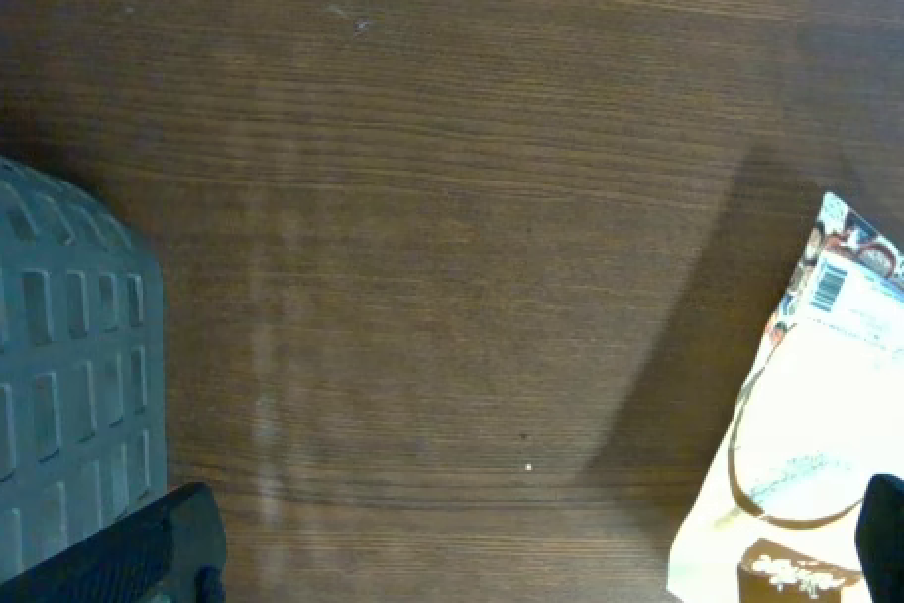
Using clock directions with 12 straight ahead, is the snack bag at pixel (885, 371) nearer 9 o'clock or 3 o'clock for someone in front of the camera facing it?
9 o'clock.
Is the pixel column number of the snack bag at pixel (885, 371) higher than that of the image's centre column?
Yes.
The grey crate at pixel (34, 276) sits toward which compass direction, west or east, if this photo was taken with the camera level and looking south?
East.
